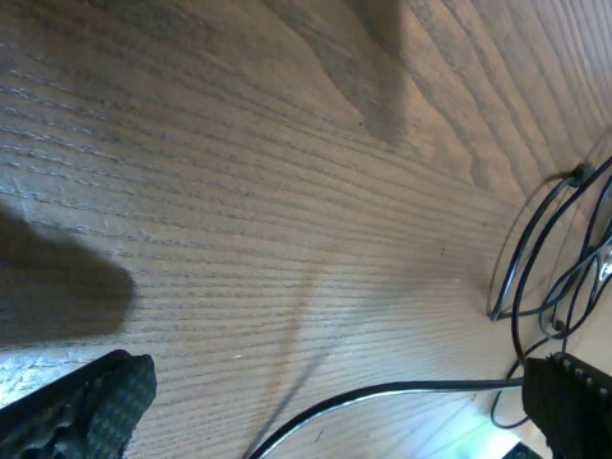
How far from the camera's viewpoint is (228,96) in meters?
0.098

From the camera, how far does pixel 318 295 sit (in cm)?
15.4

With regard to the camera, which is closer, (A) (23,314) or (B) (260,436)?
(A) (23,314)

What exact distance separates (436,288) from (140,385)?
0.528 feet

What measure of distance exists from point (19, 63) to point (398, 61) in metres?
0.098

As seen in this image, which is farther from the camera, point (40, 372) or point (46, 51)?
point (40, 372)

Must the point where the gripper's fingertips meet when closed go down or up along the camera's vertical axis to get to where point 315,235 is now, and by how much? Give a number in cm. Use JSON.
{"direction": "up", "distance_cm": 3.2}

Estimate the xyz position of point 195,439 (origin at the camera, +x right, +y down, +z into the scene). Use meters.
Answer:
(-0.038, 0.072, 0.145)

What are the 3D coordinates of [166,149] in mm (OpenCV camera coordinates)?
(-31, -18, 94)

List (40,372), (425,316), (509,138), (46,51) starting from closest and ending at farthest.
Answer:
1. (46,51)
2. (40,372)
3. (509,138)
4. (425,316)

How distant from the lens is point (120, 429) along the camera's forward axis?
0.093m

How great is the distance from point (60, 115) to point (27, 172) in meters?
0.012

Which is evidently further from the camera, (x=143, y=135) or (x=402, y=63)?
(x=402, y=63)

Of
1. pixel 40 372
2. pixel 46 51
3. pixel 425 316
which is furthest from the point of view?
pixel 425 316

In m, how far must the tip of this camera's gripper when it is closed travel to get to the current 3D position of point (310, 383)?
0.089

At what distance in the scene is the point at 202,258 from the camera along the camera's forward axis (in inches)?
4.47

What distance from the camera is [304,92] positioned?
11.1 centimetres

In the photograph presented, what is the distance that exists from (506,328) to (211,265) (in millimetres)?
329

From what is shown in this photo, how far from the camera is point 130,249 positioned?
100mm

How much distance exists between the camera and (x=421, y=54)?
0.133 metres

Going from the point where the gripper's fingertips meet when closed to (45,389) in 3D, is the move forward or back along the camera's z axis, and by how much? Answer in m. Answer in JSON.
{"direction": "back", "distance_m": 0.019}

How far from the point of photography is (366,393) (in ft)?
0.709

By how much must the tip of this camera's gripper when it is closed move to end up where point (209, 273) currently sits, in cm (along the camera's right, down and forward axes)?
(-3.4, -2.2, 2.2)

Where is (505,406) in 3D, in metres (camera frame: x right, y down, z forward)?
(0.267, 0.237, 0.531)

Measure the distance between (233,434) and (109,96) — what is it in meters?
0.128

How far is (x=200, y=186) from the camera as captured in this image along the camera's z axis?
0.341ft
